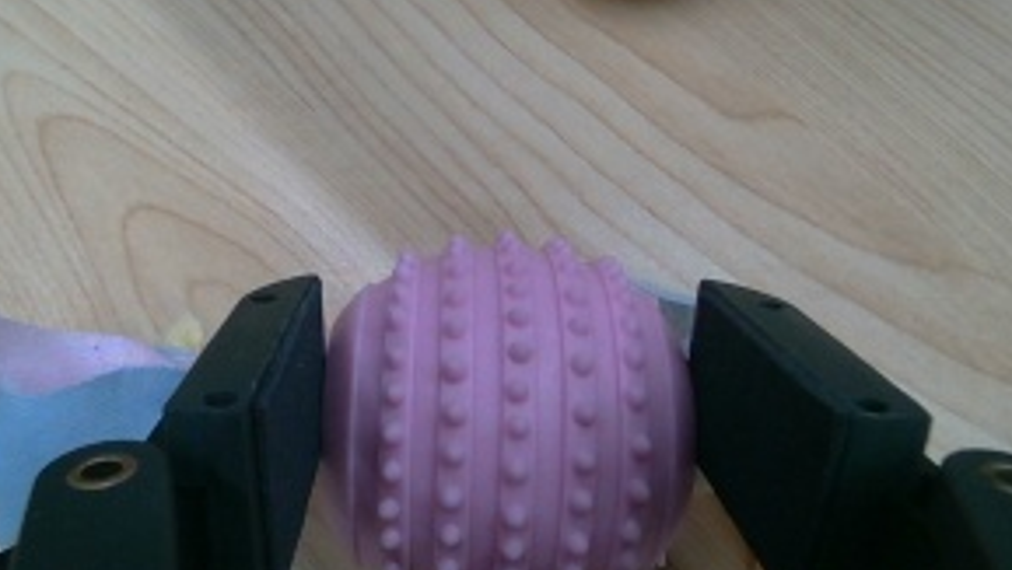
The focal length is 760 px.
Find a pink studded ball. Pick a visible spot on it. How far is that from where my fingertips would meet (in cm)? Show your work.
Where the fingertips would meet: pixel (503, 355), depth ≈ 11.2 cm
Pink studded ball: pixel (509, 424), depth ≈ 8.7 cm
Forward = object depth - fingertip depth = 8.7 - 11.2 = -2.5 cm
Right of the fingertips ≈ -0.1 cm
Down from the fingertips ≈ 0.6 cm
Distance = sqrt(forward^2 + right^2 + down^2) = sqrt((-2.5)^2 + (-0.1)^2 + 0.6^2) = 2.6 cm
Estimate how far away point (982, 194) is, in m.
0.174
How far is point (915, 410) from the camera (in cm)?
7.0
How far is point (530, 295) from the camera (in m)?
0.095
